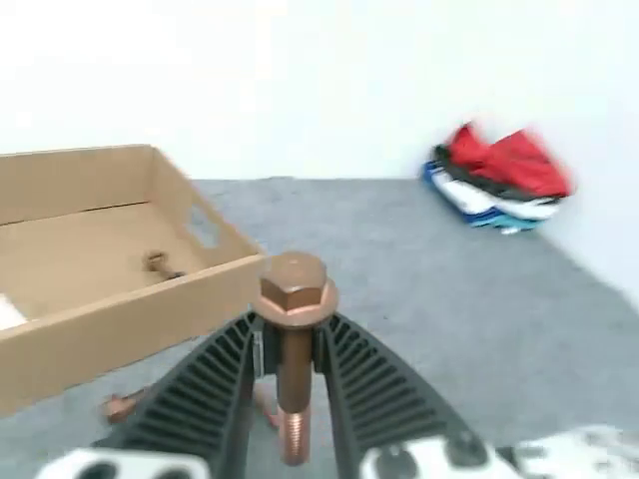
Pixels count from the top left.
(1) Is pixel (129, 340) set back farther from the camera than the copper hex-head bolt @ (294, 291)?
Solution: Yes.
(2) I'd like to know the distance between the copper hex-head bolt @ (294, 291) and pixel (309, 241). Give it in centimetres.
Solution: 40.2 centimetres.
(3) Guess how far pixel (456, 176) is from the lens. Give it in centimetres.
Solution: 67.7 centimetres.
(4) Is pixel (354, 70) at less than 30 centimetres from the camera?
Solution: No.
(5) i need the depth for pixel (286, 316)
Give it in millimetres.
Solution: 111 millimetres.
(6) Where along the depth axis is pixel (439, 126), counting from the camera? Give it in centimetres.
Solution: 70.3 centimetres.
